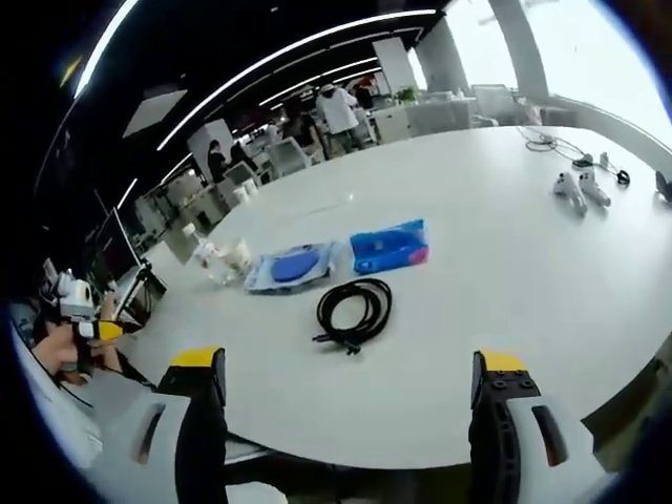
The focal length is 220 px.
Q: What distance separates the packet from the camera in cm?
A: Approx. 37.2 centimeters.
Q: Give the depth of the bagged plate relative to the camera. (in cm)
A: Approx. 43.5 centimeters.
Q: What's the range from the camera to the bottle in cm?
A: Approx. 47.2 centimeters.
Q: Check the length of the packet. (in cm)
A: Approx. 12.7 centimeters.
